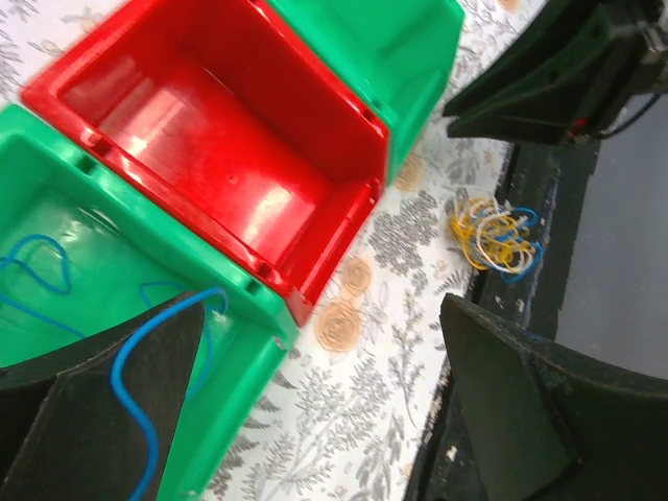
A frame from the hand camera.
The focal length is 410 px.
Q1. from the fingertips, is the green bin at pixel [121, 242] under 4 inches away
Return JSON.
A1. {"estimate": false}

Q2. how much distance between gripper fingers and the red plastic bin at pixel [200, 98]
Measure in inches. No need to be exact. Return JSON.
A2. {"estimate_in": 7}

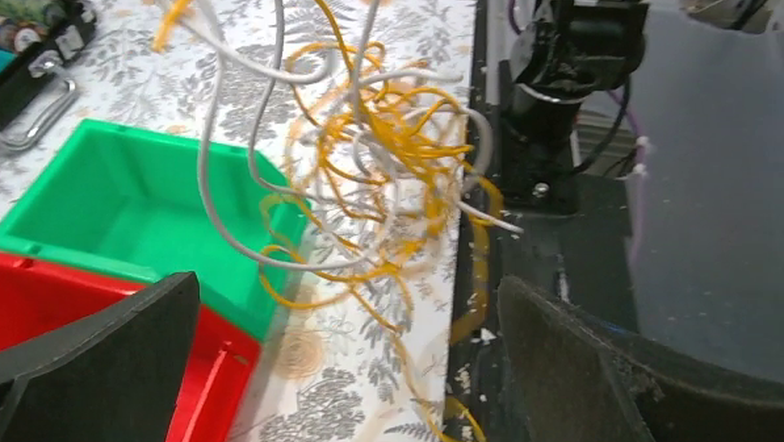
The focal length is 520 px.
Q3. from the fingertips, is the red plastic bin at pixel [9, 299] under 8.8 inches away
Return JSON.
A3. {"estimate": false}

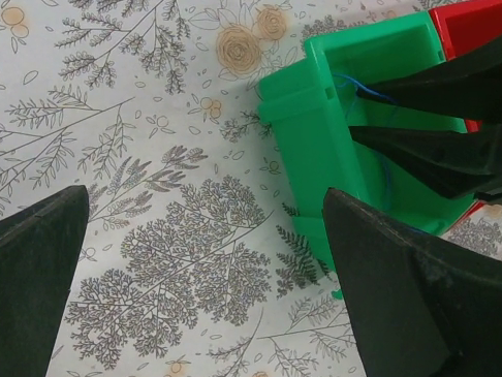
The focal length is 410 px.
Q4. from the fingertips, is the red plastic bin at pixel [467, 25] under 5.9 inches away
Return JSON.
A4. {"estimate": false}

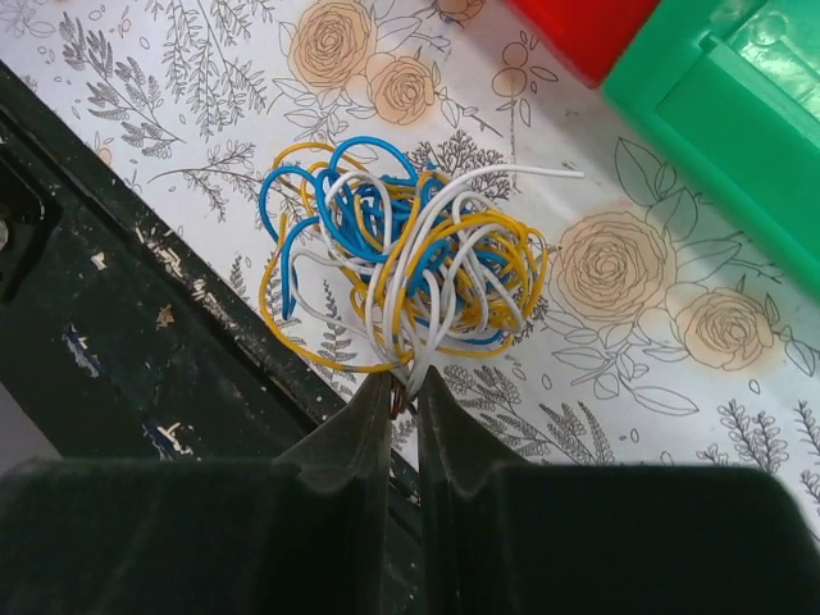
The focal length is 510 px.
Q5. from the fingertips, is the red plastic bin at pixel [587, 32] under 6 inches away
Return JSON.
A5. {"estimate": true}

